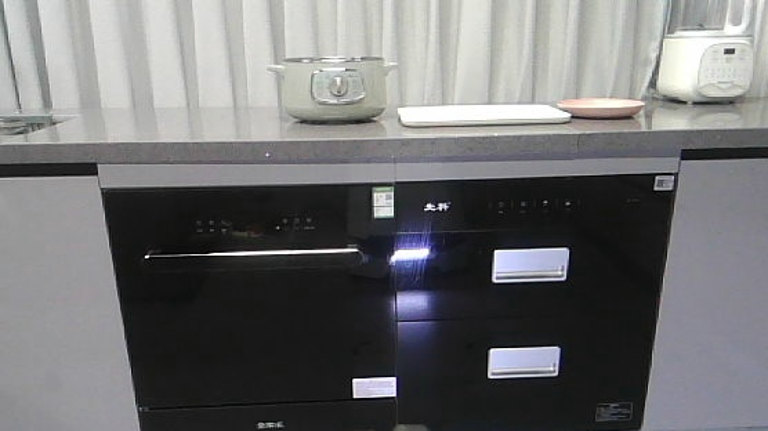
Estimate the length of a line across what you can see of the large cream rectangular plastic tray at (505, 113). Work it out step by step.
Actual size ≈ 37.4 cm
Edges: (399, 116), (565, 112)
Size in pixels = √((565 − 399)² + (116 − 112)²) = 166 px
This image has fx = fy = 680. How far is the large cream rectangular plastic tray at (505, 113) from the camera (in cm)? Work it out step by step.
Depth = focal length × actual size ÷ size in pixels = 680 × 37.4 ÷ 166 = 153.2 cm
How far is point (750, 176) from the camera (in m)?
1.411
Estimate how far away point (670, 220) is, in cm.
144.4
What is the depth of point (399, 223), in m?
1.406
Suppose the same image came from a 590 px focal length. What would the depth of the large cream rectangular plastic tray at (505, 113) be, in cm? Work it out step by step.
Depth = focal length × actual size ÷ size in pixels = 590 × 37.4 ÷ 166 = 132.9 cm
